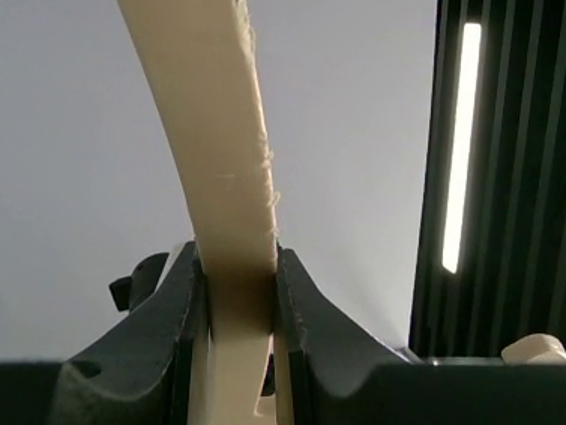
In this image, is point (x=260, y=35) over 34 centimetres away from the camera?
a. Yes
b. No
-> a
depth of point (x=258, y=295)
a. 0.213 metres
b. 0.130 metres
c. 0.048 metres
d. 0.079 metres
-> b
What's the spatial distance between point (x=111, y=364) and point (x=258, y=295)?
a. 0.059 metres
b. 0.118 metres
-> a
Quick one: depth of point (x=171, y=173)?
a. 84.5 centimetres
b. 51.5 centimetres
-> a
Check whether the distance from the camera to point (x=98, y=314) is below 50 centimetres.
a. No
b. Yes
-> a
